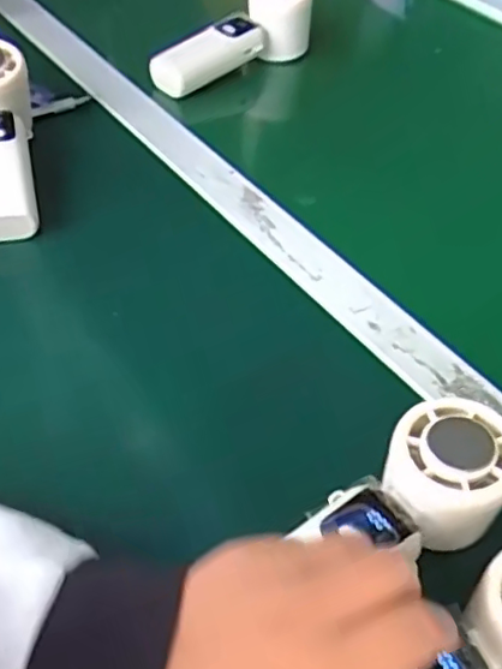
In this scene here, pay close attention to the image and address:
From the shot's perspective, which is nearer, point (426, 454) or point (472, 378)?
point (426, 454)

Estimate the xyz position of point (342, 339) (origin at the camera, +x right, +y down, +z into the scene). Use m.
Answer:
(0.075, 0.006, 0.588)

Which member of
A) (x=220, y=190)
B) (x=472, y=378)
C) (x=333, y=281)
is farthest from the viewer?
(x=220, y=190)

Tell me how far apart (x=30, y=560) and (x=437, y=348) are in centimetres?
28.2

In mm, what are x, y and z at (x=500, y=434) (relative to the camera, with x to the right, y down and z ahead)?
(112, 46, 320)

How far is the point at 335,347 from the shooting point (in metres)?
0.591

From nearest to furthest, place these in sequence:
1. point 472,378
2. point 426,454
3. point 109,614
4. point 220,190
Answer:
point 109,614
point 426,454
point 472,378
point 220,190

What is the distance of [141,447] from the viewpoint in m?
0.603

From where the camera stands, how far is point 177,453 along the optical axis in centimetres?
61.2

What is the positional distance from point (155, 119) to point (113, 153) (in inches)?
2.32

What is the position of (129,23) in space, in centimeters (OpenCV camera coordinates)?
(-19.7, -49.0, 117.5)

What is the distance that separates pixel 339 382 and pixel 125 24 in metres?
0.821

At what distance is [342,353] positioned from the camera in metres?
0.593

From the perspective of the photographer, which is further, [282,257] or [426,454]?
[282,257]

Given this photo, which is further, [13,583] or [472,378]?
[472,378]

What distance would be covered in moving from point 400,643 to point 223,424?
39.9 cm

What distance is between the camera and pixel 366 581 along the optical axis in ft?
0.756

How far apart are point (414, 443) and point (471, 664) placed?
0.097 meters

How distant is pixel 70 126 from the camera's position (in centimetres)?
58.7

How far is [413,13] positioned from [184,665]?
87.8 centimetres

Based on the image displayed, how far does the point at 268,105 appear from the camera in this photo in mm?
742

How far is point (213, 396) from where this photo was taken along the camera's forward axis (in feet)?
1.983

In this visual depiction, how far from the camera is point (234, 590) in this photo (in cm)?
23.0
